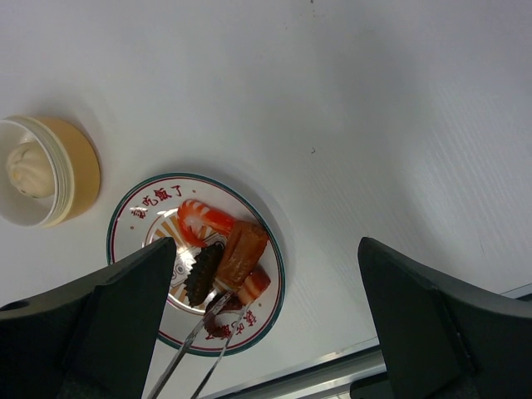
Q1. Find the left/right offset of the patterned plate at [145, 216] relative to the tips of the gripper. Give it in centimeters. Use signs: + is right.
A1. -12.9

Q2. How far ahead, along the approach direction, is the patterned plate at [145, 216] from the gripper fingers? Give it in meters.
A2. 0.130

